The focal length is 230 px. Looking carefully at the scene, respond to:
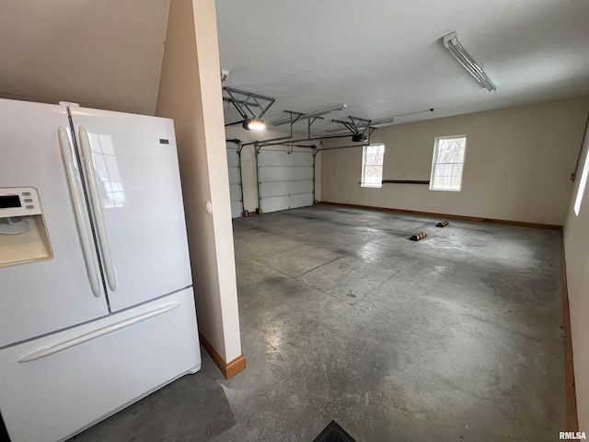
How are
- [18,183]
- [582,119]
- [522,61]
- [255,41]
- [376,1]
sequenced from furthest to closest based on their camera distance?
[582,119] → [522,61] → [255,41] → [376,1] → [18,183]

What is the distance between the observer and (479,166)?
19.9ft

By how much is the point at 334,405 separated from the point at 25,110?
219 centimetres

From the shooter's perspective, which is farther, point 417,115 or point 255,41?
point 417,115

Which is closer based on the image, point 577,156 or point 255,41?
point 255,41

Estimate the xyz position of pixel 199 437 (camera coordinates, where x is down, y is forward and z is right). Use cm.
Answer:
(121, 127, -53)

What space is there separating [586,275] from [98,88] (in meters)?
4.01

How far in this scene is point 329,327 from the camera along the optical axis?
2.18m

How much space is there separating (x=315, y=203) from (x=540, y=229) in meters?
6.85

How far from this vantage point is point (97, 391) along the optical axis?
1.28 metres

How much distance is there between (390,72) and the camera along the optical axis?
10.6 feet

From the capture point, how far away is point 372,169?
331 inches

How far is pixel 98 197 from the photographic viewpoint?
113cm

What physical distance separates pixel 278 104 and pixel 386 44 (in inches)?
102

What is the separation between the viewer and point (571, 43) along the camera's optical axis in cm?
256

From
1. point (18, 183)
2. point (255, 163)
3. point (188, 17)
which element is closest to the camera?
point (18, 183)

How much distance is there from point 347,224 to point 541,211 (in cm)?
447

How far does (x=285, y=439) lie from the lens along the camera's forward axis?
126cm

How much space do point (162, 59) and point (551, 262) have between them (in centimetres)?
560

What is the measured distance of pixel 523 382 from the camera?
1.56 meters

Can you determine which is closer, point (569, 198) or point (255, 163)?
point (569, 198)

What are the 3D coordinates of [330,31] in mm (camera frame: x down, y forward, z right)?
(-1877, 2260, 361)

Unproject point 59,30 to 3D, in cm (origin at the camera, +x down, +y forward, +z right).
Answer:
(-117, 140, -144)
